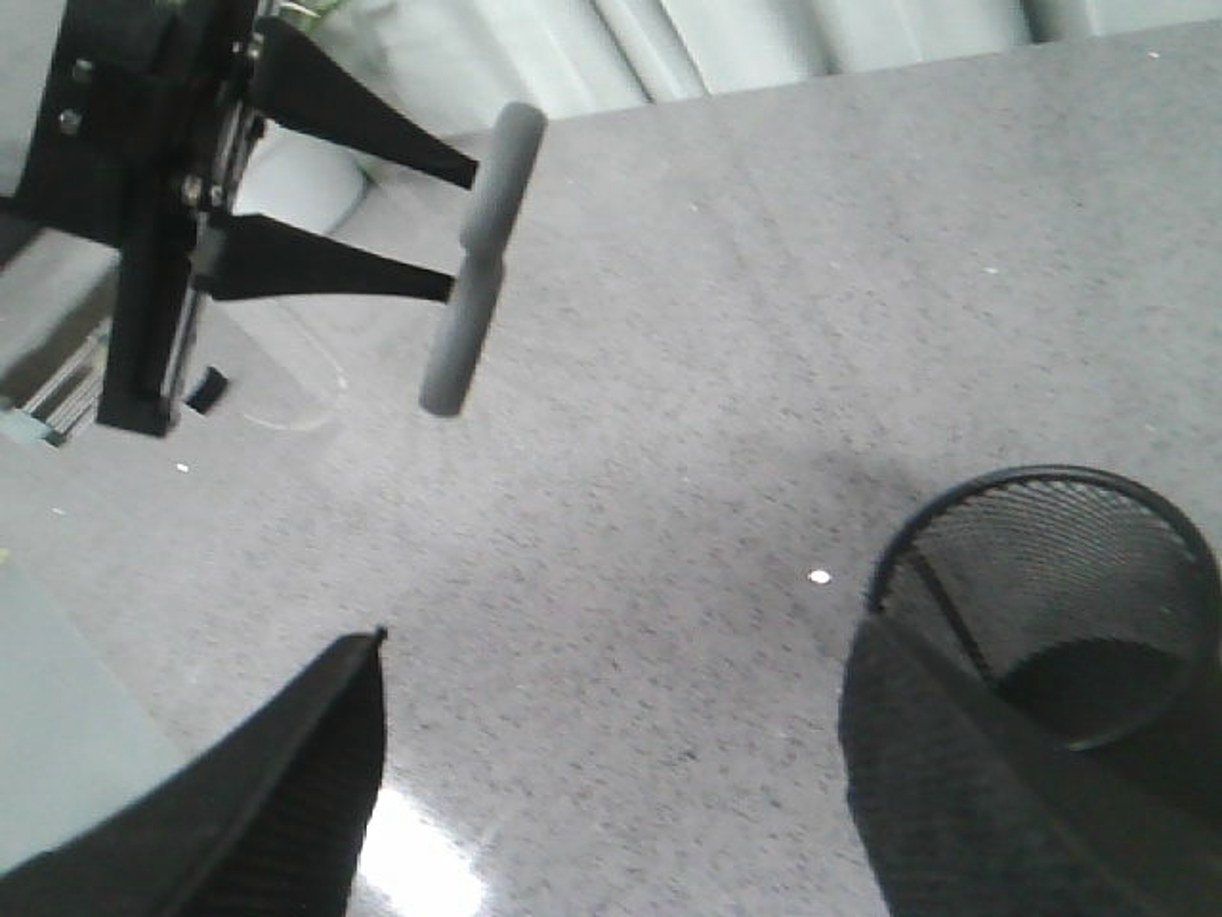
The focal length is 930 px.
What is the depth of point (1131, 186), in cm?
46.2
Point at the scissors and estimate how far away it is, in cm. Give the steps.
Position in the image: (480, 190)
Edge pixels: (436, 415), (524, 104)
Apparent size = √((524 - 436)² + (415 - 104)²) = 323 px
True size ≈ 8.3 cm
Depth = focal length · true size / apparent size = 930 · 8.3 / 323 = 23.9 cm
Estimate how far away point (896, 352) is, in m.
0.472
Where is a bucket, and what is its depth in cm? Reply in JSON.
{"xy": [1070, 591], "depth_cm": 30.6}
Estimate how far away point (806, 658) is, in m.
0.382
